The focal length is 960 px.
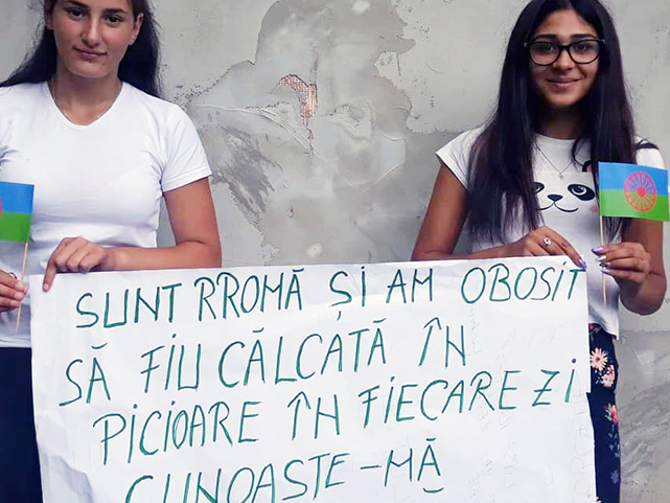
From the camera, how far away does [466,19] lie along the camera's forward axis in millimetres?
2845

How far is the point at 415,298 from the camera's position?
2.11 m

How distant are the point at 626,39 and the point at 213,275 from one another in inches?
59.7

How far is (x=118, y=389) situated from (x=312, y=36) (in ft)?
4.27

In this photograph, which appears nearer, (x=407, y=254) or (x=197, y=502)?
(x=197, y=502)

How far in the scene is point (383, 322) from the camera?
211 centimetres

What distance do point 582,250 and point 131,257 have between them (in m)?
0.99

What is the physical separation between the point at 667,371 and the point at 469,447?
110 cm

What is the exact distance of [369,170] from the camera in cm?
286

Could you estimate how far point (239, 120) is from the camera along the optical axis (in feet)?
9.40

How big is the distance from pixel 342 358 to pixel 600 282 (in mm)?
603

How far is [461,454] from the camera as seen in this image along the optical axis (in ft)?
6.77

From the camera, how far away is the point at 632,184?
6.77 feet

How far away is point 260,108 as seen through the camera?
2.86 metres

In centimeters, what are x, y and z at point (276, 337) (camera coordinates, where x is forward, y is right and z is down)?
(209, -13, 19)

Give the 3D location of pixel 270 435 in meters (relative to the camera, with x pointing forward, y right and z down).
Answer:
(2.05, -0.14, 0.39)

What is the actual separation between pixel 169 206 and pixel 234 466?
0.60 metres

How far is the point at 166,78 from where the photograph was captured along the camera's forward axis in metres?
2.88

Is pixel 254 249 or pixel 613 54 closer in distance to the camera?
pixel 613 54

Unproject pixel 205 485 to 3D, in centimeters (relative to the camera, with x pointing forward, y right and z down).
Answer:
(202, -27, 49)
